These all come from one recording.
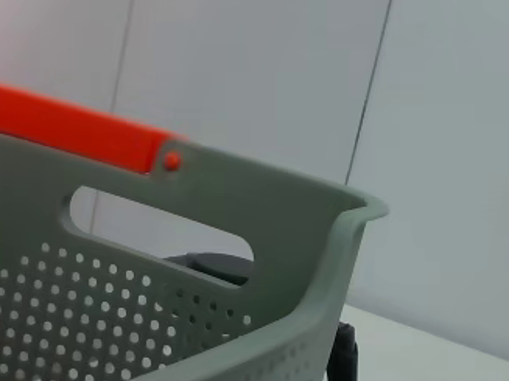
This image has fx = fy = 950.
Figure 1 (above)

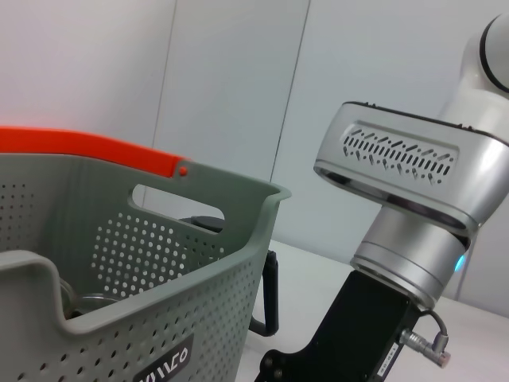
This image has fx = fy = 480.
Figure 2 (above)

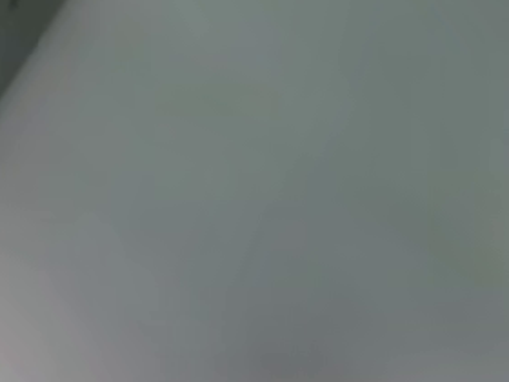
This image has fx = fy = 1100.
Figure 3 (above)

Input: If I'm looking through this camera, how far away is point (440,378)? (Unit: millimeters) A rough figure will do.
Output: 206 mm.
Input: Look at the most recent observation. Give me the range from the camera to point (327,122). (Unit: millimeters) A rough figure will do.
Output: 215 mm.
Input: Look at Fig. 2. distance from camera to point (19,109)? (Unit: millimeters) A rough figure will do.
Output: 445 mm.
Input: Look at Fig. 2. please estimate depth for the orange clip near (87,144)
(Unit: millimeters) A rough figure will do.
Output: 492 mm.
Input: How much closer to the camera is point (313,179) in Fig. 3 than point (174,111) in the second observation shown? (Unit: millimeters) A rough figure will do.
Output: 439 mm.
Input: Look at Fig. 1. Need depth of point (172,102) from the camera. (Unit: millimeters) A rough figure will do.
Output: 681 mm.
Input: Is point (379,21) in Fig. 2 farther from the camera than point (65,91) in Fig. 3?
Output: Yes.
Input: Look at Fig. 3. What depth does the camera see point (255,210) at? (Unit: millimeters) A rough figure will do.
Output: 211 mm.
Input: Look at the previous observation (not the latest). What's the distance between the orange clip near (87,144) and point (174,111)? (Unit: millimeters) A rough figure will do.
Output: 182 mm.
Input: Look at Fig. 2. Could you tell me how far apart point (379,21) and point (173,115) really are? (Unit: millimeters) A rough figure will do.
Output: 426 mm.
